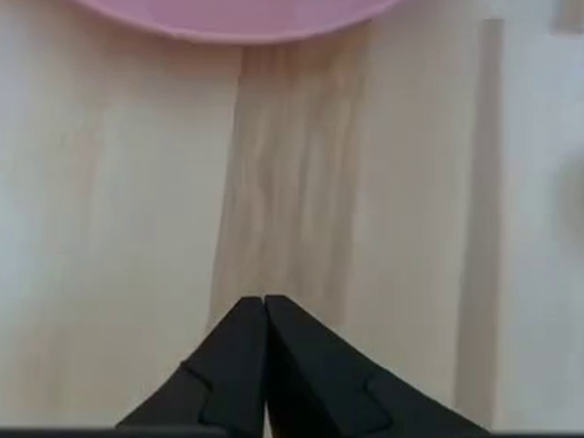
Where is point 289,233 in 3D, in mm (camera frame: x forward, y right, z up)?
(197, -2, -5)

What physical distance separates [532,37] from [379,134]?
0.250ft

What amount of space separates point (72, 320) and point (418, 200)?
0.420 ft

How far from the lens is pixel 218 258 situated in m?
0.189

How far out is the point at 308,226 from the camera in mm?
199

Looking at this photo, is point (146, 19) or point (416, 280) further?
point (416, 280)

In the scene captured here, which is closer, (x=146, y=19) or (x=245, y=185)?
(x=146, y=19)

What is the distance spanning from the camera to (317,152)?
203mm

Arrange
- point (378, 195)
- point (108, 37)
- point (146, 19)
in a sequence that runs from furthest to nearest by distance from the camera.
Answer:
point (378, 195)
point (108, 37)
point (146, 19)

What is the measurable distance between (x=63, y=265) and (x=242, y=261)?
59 mm

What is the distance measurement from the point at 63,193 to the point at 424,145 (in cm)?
13.0

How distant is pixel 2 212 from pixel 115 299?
4.6cm

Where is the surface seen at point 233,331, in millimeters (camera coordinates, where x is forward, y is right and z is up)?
(87, -9, -18)

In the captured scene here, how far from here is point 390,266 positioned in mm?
206

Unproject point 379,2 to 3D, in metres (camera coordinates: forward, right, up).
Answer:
(0.182, 0.027, 0.068)

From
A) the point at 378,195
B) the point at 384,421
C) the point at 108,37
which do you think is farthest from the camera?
the point at 378,195

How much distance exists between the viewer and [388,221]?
8.18 inches

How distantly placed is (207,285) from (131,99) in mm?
68

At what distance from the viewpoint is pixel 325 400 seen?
0.067 metres

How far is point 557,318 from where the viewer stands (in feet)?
0.728

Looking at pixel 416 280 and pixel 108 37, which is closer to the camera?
pixel 108 37

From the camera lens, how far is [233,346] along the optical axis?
81mm

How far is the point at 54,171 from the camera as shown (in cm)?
17.7
